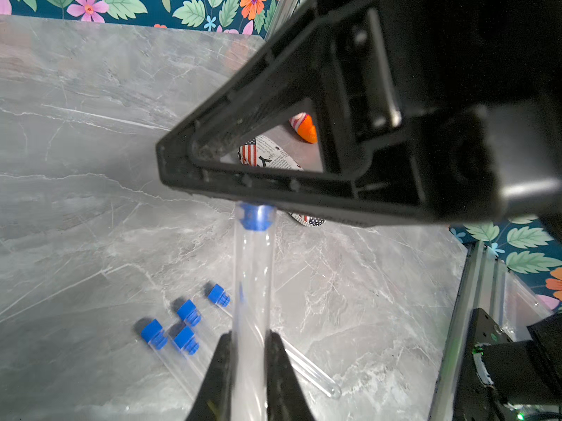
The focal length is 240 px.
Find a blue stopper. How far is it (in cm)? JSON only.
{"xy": [154, 336], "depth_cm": 19.4}
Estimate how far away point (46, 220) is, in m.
0.217
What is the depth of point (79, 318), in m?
0.191
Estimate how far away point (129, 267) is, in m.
0.224
